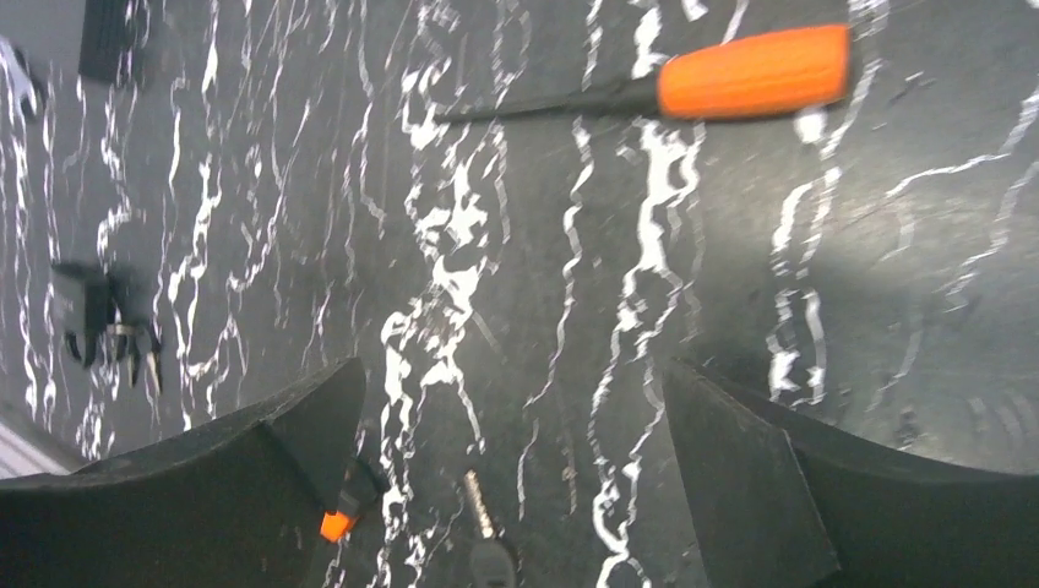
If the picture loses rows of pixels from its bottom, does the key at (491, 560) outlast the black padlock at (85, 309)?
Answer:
No
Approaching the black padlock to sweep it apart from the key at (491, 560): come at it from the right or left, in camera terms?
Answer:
Right
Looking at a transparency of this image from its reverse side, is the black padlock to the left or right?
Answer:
Right
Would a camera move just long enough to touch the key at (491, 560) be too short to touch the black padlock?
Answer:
Yes
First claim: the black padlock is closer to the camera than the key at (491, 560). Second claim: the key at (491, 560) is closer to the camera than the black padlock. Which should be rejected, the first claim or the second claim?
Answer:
The first claim
